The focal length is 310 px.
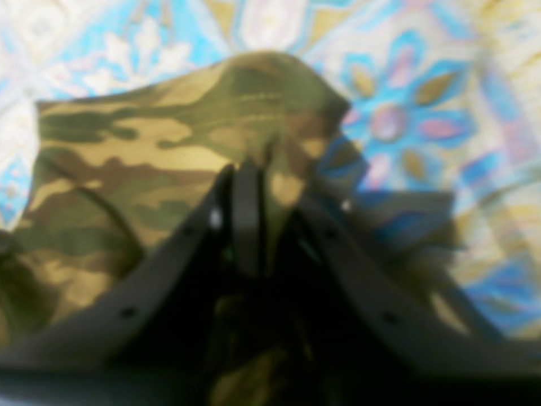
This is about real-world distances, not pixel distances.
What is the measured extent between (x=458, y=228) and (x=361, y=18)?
4.06 inches

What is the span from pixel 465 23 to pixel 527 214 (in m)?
0.085

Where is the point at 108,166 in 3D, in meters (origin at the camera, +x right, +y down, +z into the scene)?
(-0.080, -0.018, 0.149)

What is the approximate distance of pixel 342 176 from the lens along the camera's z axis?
135 mm

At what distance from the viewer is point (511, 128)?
13.4 centimetres

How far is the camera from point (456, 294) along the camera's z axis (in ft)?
0.450

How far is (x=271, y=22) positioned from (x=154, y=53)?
0.063 meters

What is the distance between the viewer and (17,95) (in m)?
0.174

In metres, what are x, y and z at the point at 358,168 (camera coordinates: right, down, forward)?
(0.039, -0.015, 0.140)

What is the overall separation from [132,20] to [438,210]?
180mm

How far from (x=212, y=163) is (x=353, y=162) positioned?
0.206 ft

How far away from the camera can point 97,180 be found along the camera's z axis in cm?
15.0

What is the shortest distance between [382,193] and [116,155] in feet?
0.418

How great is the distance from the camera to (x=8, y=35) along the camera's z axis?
0.572ft

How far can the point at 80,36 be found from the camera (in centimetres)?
16.6

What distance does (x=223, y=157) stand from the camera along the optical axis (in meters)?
0.138

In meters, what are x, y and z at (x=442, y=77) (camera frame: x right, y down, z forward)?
(0.075, -0.055, 0.138)

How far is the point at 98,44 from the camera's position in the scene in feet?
0.541
